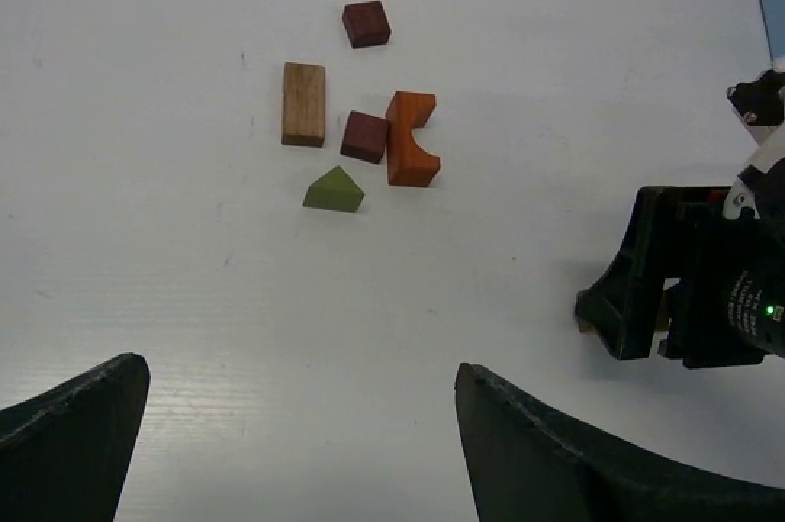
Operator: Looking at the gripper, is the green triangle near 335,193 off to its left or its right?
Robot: Right for the green triangle near 335,193.
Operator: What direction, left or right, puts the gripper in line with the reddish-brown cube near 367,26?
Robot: Right, judging by the image.
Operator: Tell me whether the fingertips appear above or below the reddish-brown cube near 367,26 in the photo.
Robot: The fingertips appear below the reddish-brown cube near 367,26 in the photo.
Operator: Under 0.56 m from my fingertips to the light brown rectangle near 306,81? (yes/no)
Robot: yes
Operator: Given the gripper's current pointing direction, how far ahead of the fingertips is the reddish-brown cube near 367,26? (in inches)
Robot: 13.9 in ahead.
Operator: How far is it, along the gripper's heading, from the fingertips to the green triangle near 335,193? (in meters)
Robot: Close to 0.216 m.
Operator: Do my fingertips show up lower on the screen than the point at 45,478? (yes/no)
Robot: No.
